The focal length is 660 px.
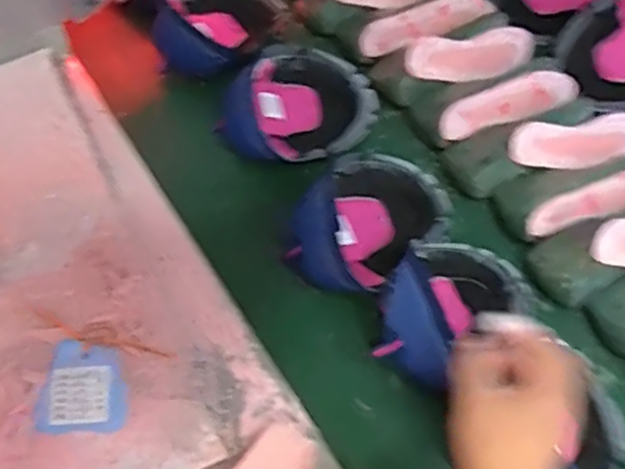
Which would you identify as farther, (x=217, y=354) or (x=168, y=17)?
(x=168, y=17)

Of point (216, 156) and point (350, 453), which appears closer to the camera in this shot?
point (350, 453)

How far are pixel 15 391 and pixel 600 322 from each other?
0.608 m

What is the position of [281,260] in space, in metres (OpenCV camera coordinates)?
(-0.036, 0.030, 0.729)

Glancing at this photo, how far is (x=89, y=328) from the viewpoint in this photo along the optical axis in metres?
0.633

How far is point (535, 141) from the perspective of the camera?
803mm

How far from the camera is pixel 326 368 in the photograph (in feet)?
2.243

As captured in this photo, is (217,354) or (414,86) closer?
(217,354)

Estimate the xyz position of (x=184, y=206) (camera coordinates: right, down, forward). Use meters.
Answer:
(-0.153, -0.033, 0.776)

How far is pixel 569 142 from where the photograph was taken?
82.2cm

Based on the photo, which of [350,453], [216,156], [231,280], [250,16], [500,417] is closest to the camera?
[500,417]

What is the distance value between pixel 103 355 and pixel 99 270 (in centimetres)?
9.2

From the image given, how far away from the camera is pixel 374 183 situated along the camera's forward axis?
2.561ft

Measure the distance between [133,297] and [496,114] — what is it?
1.639 feet

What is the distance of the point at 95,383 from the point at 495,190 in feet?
1.677

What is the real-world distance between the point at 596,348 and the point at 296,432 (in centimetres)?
35.7

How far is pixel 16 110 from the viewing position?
0.754 meters

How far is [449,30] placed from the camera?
35.78 inches

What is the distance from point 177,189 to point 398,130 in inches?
11.54

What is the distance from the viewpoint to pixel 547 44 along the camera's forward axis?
0.937 meters

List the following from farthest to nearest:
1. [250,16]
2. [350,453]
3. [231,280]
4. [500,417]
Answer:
1. [250,16]
2. [231,280]
3. [350,453]
4. [500,417]

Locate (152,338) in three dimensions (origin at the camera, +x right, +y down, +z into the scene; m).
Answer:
(-0.159, 0.103, 0.638)

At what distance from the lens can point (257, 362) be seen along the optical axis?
65.7 centimetres
